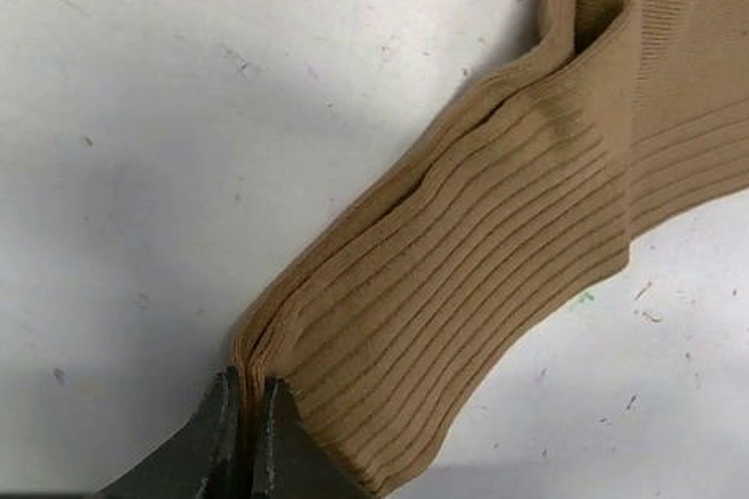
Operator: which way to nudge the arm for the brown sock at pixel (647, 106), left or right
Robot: Right
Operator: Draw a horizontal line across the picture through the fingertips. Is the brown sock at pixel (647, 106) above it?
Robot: Yes
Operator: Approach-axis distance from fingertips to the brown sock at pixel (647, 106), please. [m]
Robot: 0.086 m
